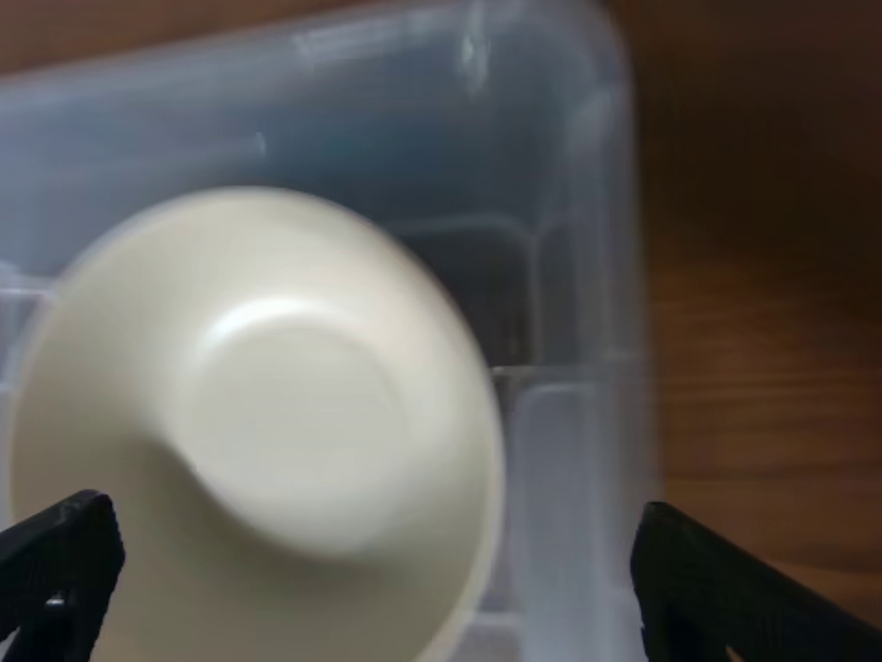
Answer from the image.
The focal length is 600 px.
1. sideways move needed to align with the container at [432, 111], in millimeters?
19 mm to the right
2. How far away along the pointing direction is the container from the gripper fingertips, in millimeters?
115 mm
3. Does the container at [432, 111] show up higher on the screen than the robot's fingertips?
yes
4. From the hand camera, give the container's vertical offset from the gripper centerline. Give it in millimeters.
56 mm up
